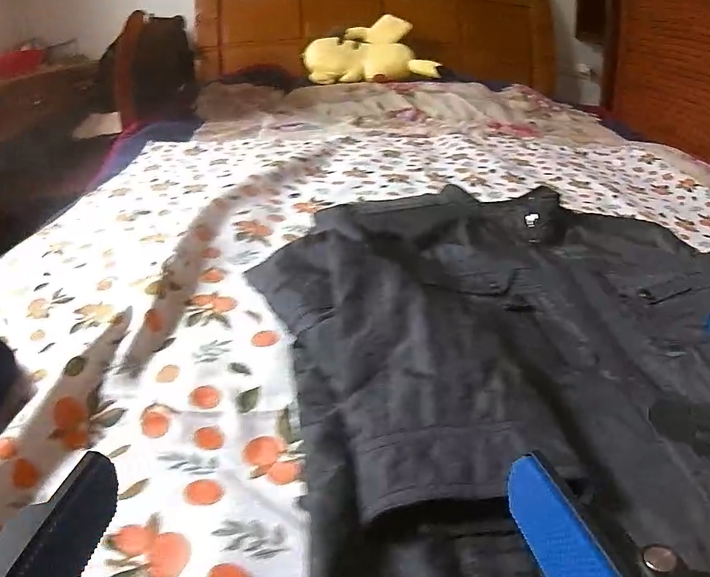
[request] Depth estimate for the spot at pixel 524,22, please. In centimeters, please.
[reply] ~174.5 cm.
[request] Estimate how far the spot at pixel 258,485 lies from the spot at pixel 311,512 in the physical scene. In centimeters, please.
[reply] ~5.3 cm.
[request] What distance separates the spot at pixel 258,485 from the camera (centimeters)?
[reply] ~24.9 cm.
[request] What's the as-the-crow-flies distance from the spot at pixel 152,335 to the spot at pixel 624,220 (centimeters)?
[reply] ~60.6 cm.
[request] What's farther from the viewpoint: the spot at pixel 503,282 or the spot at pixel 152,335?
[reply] The spot at pixel 503,282.
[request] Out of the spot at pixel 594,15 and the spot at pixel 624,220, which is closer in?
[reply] The spot at pixel 624,220.
